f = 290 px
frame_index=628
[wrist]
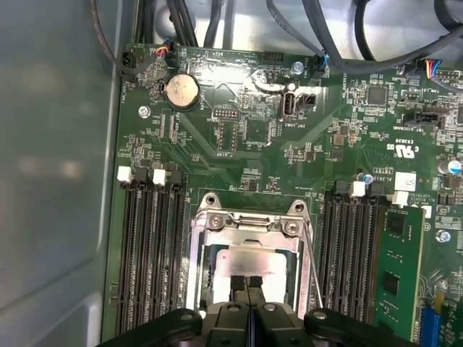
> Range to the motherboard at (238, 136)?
The motherboard at (238, 136) sits about 18.1 cm away.
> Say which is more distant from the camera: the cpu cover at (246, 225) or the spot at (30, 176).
I'd go with the cpu cover at (246, 225).
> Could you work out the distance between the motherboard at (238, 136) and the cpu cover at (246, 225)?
Somewhere around 5.5 cm.
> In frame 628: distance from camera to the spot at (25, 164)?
It's 10.7 cm away.
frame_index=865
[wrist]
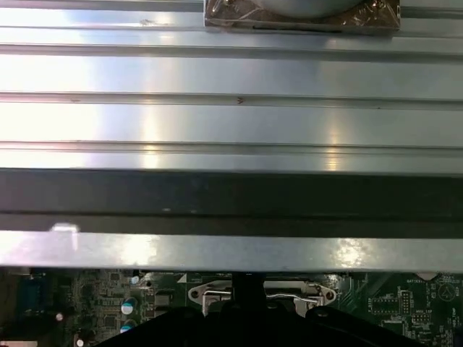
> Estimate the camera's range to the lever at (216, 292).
Roughly 19.7 cm.
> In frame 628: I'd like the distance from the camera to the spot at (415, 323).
Around 18.0 cm.
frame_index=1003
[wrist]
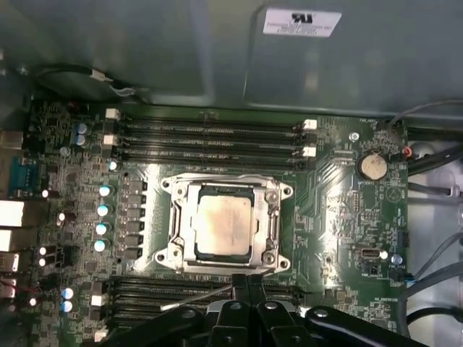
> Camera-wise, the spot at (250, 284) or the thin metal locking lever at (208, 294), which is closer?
The spot at (250, 284) is nearer.
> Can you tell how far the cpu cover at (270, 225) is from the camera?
21.6 cm from the camera.
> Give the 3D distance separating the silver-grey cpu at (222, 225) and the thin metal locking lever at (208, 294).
About 5.1 cm apart.
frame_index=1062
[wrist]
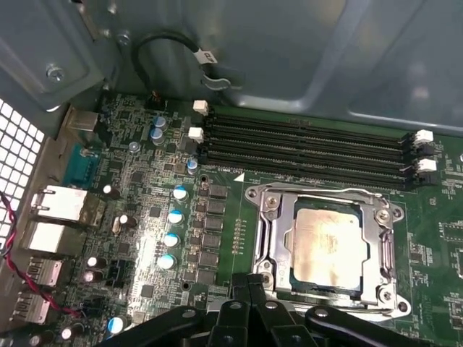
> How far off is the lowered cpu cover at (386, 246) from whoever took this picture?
The camera is 17.1 cm from the lowered cpu cover at (386, 246).
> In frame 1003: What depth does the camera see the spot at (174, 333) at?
Depth: 9.7 cm.
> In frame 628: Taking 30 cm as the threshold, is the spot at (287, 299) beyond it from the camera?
No.
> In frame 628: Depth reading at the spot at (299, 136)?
That's 18.1 cm.
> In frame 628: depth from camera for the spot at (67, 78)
The camera is 12.9 cm from the spot at (67, 78).
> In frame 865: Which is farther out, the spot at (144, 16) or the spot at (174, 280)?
I think the spot at (144, 16).
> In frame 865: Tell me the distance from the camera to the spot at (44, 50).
Looks like 23.3 cm.
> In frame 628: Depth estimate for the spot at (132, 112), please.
It's about 18.2 cm away.
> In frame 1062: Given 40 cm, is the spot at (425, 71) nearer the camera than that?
Yes.
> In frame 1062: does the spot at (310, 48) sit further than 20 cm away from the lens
No.
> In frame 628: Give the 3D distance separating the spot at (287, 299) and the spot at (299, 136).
That's roughly 10.2 cm.
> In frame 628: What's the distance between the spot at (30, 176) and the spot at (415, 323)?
I get 22.8 cm.
